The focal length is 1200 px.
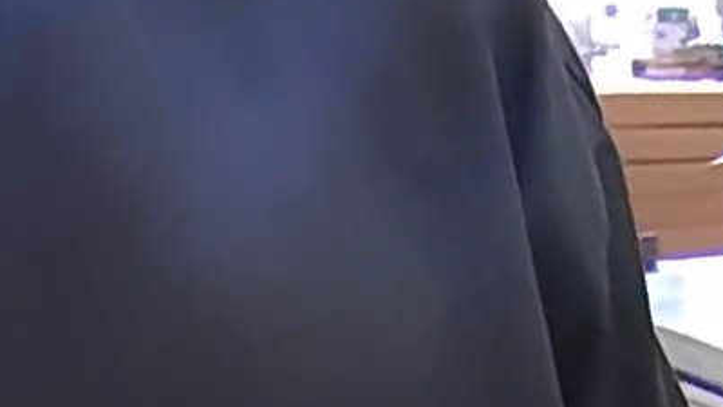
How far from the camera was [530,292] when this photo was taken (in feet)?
0.636

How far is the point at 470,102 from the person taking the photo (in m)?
0.200

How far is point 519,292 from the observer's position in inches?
7.60

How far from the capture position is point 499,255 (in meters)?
0.193

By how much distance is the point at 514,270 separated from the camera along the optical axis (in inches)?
7.63

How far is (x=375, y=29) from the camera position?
193 millimetres

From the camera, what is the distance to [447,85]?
0.649 feet

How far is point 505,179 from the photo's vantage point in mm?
198
